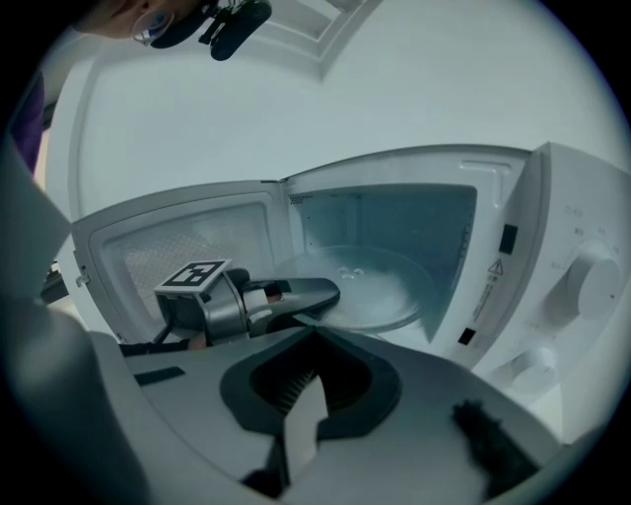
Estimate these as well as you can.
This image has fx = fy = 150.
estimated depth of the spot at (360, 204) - 42.5 centimetres.
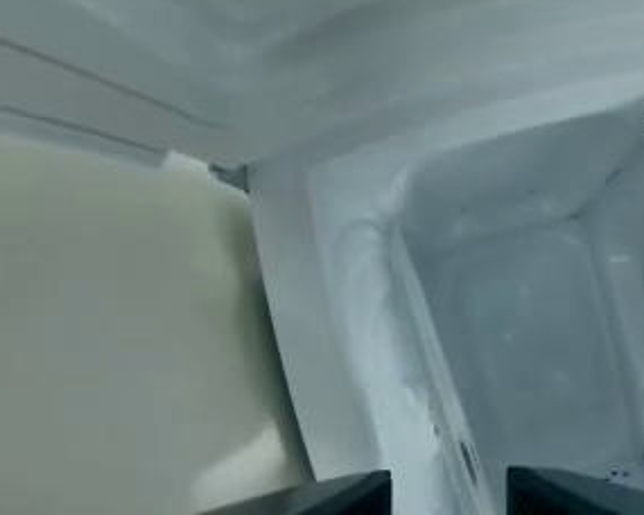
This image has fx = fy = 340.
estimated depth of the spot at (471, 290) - 32.8 centimetres.
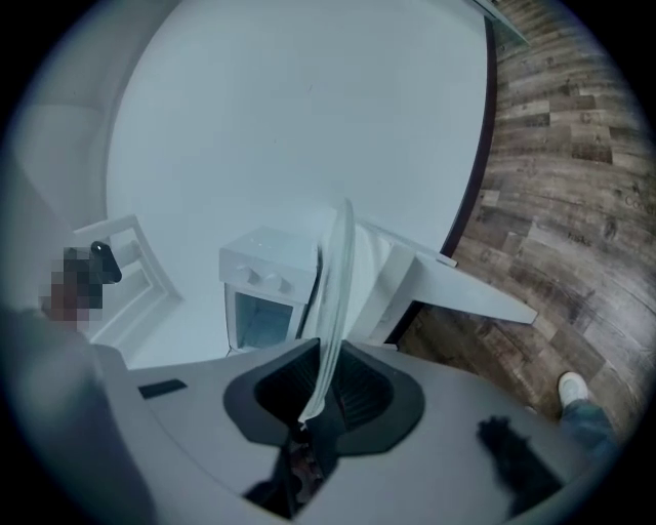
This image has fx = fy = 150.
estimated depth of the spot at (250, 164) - 55.6 centimetres.
